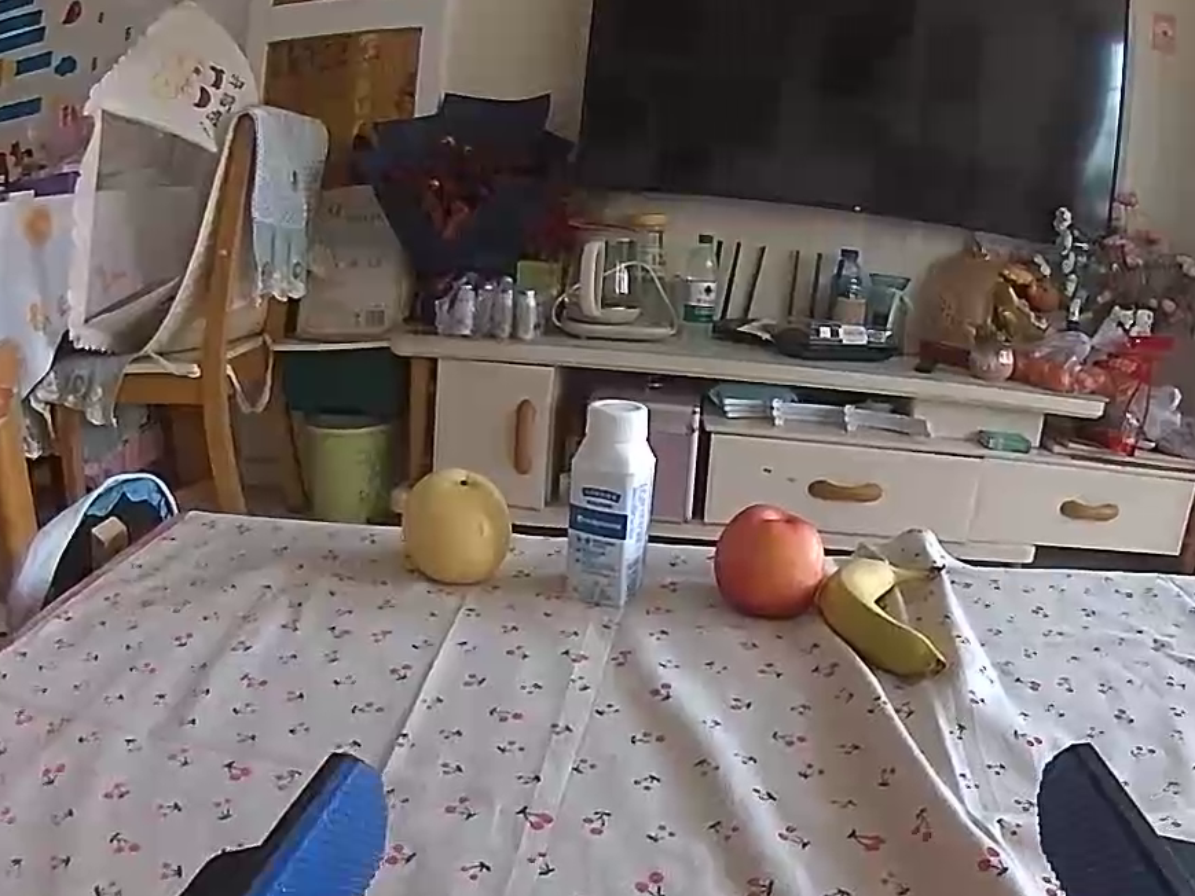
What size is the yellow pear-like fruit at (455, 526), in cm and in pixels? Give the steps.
Physical size ≈ 8.0 cm
Edges: (450, 471), (461, 584)
Apparent size = sqrt((461 - 450)^2 + (584 - 471)^2) = 114 px
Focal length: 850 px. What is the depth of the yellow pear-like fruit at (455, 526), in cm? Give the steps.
Depth = focal length * physical size / apparent size = 850 * 8.0 / 114 = 59.6 cm
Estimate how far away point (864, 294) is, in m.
1.814
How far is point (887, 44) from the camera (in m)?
1.610
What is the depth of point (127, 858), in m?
0.285
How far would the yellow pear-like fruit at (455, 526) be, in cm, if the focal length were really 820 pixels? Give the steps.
Depth = focal length * physical size / apparent size = 820 * 8.0 / 114 = 57.5 cm
